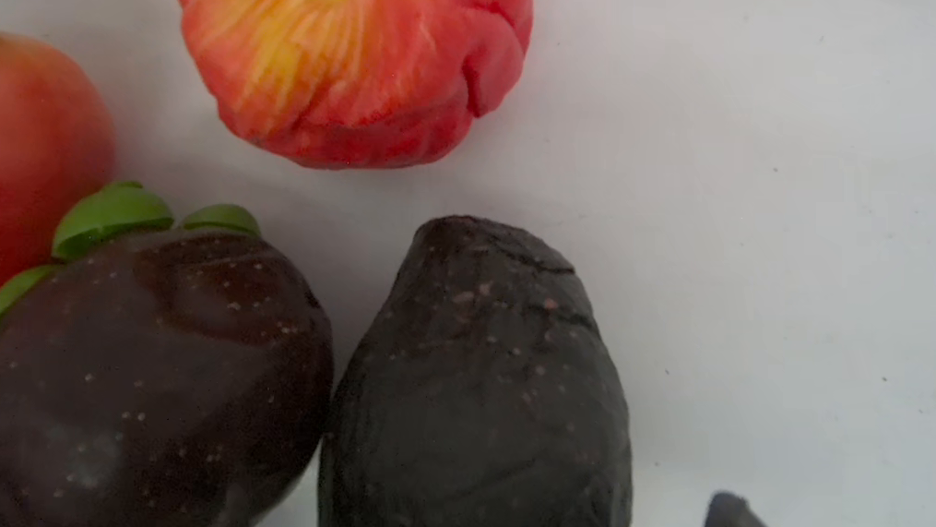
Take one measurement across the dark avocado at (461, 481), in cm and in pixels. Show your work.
Actual span ≈ 5.0 cm
Endpoints: (318, 481), (633, 481)
Apparent span = 633 − 318 = 315 px
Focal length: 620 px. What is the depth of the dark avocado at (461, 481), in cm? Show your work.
Depth = focal length × actual span / apparent span = 620 × 5.0 / 315 = 9.8 cm
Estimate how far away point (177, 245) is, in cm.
10.9
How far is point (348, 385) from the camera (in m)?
0.106
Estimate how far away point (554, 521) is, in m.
0.089
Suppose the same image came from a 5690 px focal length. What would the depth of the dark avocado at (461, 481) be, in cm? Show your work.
Depth = focal length × actual span / apparent span = 5690 × 5.0 / 315 = 90.3 cm
